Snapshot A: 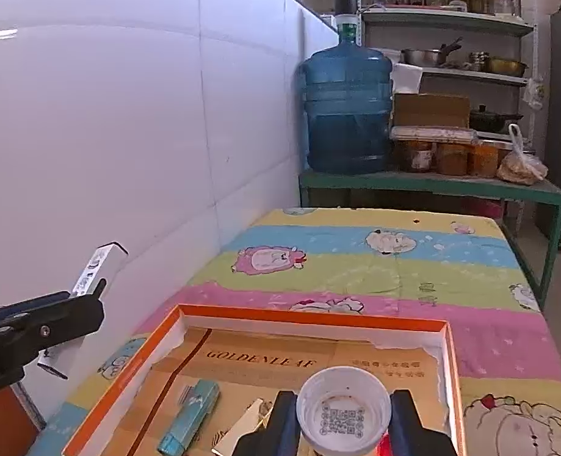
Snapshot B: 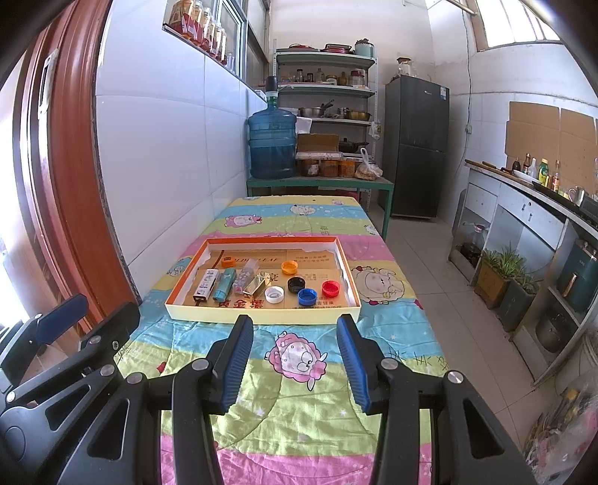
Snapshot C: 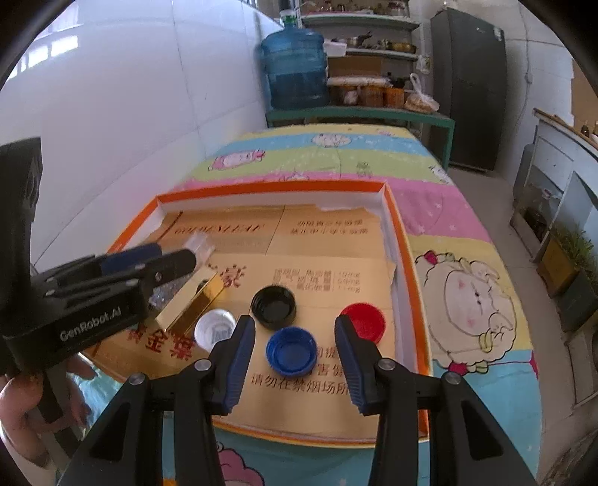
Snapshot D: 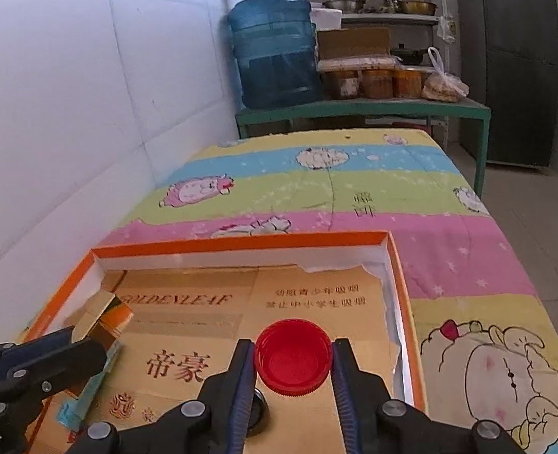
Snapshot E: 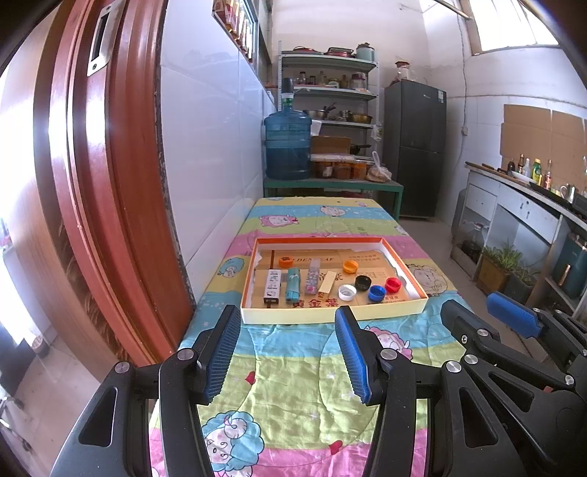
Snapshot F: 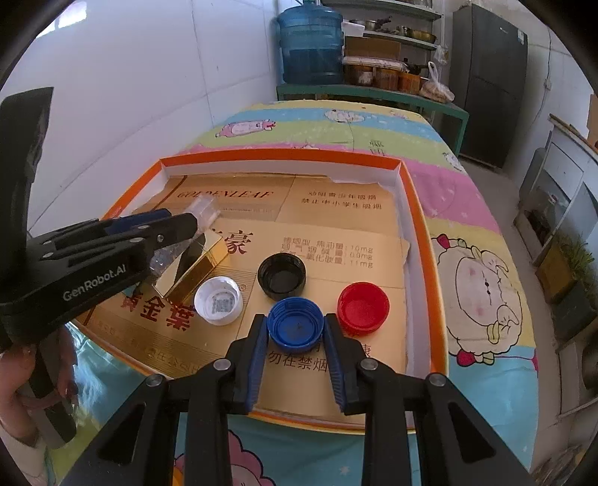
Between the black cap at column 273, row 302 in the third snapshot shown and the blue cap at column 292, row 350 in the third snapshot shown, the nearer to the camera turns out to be the blue cap.
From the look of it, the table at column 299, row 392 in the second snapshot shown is twenty-four centimetres from the camera.
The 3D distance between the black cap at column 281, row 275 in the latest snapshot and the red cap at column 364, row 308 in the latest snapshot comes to six centimetres.
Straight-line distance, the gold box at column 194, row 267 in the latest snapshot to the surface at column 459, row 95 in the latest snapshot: two hundred twelve centimetres.
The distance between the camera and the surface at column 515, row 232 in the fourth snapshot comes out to one hundred nine centimetres.
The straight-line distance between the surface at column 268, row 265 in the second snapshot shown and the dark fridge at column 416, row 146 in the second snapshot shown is two hundred ten centimetres.
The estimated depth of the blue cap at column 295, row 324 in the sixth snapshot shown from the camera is twelve centimetres.
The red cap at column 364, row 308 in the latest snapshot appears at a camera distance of thirteen centimetres.
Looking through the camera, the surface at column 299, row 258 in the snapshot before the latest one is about forty-nine centimetres away.
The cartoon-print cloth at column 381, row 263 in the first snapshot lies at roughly fifty-five centimetres from the camera.
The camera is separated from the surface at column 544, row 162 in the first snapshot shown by one hundred eighty-one centimetres.
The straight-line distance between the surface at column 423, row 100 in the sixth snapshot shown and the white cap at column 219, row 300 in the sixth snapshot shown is one hundred centimetres.
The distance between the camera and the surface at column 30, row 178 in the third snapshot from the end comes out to twenty-nine centimetres.
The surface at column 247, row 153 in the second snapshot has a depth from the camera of one hundred fourteen centimetres.
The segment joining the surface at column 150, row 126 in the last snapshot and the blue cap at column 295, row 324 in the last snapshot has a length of forty centimetres.
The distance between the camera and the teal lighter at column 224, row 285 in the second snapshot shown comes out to thirty-nine centimetres.
